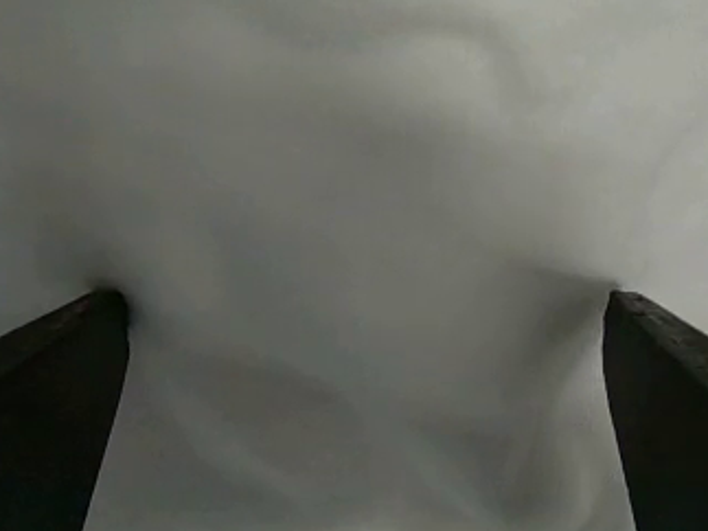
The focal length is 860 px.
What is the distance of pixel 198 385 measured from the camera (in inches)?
6.18

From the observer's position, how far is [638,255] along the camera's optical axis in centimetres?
15.9

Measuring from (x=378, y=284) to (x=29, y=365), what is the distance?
0.193ft

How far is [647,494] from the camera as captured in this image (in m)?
0.122

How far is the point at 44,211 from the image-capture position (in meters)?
0.135

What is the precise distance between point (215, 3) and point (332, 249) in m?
0.044

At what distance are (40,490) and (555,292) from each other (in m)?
0.091

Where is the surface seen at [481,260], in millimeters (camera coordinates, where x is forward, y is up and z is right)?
(150, 1, 22)

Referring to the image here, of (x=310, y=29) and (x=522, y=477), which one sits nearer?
(x=310, y=29)

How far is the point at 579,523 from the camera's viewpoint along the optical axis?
17.9 centimetres

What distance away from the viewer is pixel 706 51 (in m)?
0.148

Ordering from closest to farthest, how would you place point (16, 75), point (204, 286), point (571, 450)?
point (16, 75) < point (204, 286) < point (571, 450)

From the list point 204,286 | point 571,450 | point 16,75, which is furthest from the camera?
point 571,450

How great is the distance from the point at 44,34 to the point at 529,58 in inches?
2.90

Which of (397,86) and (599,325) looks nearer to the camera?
(397,86)

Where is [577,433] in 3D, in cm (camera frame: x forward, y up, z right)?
(16.8, -3.3, 4.4)

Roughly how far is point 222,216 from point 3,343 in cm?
3.8

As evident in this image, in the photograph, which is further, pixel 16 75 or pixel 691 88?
pixel 691 88

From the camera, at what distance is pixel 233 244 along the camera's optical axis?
142 millimetres

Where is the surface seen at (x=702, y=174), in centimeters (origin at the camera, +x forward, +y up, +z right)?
(15.8, 1.7, 6.6)

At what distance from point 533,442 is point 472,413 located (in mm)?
15

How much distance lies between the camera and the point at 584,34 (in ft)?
0.453

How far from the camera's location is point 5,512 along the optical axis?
0.109m
